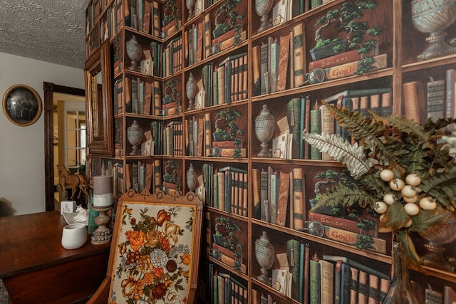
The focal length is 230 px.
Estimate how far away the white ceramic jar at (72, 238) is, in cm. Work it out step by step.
Edges: (74, 223), (74, 249)
Physical size ≈ 16.5 cm
Apparent size = 249 - 223 = 26 px
Distance = focal length · physical size / apparent size = 230 · 16.5 / 26 = 146.0 cm
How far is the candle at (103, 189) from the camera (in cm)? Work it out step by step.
Edges: (103, 176), (102, 207)
Physical size ≈ 21.9 cm
Apparent size = √((103 - 102)² + (207 - 176)²) = 31 px
Distance = focal length · physical size / apparent size = 230 · 21.9 / 31 = 162.5 cm
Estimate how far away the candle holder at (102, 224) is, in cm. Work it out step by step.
Edges: (100, 206), (100, 245)
Physical size ≈ 26.8 cm
Apparent size = 245 - 206 = 39 px
Distance = focal length · physical size / apparent size = 230 · 26.8 / 39 = 158.1 cm
